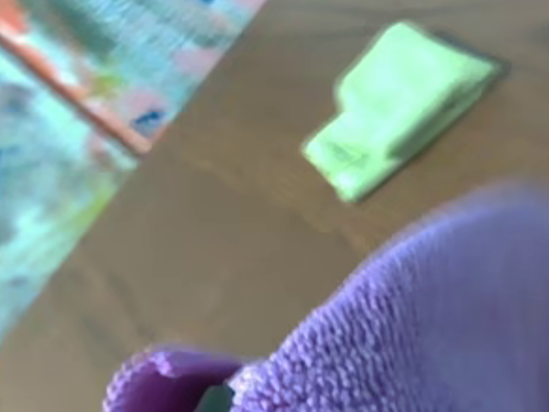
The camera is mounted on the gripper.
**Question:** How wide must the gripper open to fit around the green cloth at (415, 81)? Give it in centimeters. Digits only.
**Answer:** 17

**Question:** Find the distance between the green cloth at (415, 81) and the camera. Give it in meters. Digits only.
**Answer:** 0.56

